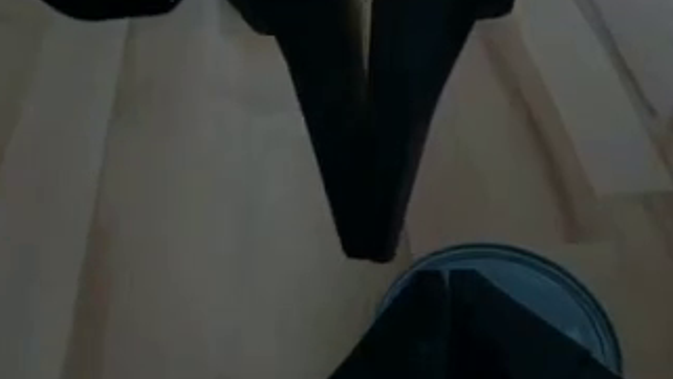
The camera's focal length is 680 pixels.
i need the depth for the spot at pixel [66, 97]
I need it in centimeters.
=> 36.4
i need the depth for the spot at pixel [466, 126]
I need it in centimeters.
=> 34.7
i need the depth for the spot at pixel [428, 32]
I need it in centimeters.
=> 14.1
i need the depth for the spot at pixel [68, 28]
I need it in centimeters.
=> 40.5
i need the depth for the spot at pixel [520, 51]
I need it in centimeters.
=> 38.8
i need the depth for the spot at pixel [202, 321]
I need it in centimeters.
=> 27.5
